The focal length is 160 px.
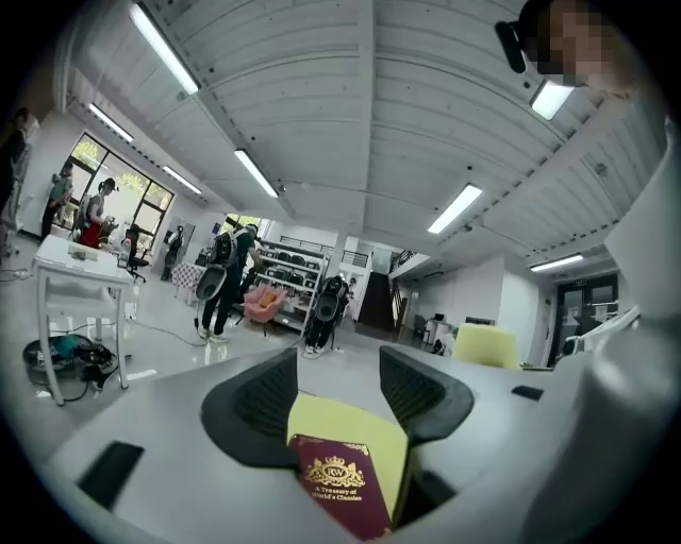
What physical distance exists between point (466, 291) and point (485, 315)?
995 mm

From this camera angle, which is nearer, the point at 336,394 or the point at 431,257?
the point at 336,394

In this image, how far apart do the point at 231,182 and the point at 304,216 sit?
198.1cm

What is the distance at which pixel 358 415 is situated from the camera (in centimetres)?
38.8

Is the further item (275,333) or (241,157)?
(275,333)

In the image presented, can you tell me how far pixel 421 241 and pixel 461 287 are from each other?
195.8cm

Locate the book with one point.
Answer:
(344,483)

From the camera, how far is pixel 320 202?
327.2 centimetres

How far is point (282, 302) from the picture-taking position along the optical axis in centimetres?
300.8

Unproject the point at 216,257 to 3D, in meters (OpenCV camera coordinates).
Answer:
(-1.454, -0.162, 1.615)

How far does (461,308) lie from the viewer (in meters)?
3.787

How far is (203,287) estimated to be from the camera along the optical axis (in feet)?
4.935

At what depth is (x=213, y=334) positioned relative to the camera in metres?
1.687

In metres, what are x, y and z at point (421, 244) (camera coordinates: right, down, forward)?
(2.064, -0.671, 3.764)

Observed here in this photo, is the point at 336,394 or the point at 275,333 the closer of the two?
the point at 336,394

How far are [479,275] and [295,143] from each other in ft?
16.084

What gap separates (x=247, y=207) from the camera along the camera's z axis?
13.773 ft

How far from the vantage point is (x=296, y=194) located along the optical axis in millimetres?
3176
